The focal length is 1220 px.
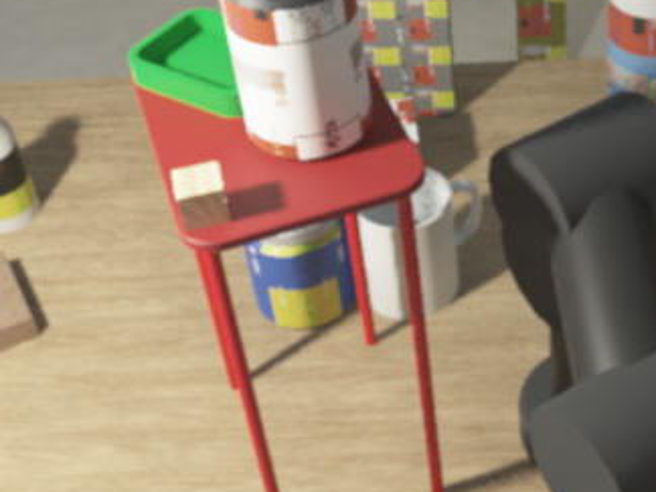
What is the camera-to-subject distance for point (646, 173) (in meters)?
0.74

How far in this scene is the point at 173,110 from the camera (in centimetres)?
77.2

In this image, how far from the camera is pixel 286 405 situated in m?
1.00

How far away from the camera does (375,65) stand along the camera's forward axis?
121.5cm

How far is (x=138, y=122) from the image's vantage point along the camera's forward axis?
1.31m

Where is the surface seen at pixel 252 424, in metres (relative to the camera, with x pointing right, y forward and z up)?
(-0.047, 0.801, -0.112)

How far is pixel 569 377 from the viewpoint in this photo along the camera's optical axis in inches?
33.73

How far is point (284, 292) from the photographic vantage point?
1024 millimetres

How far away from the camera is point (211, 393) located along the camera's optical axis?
1020 mm

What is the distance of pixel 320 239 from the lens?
99.7 centimetres
